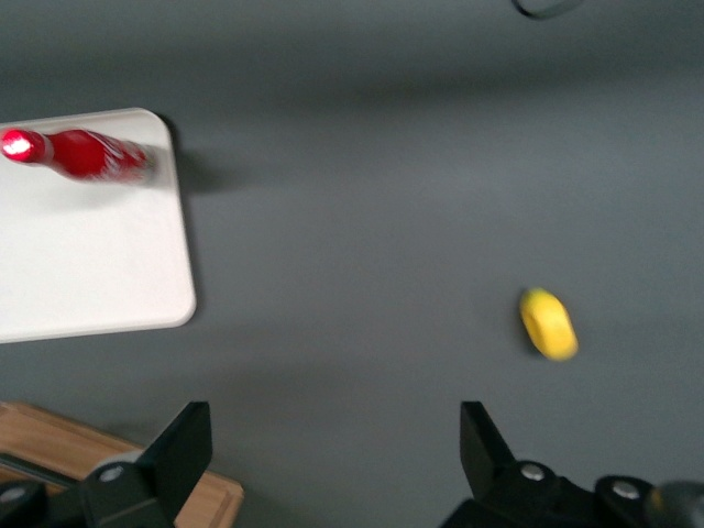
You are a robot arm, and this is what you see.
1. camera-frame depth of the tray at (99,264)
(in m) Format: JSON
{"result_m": 0.535}
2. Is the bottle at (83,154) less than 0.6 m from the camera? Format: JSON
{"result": true}
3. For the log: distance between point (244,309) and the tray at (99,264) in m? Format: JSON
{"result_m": 0.194}
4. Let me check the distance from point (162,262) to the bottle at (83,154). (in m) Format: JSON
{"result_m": 0.171}
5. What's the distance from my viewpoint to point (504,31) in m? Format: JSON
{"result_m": 0.494}
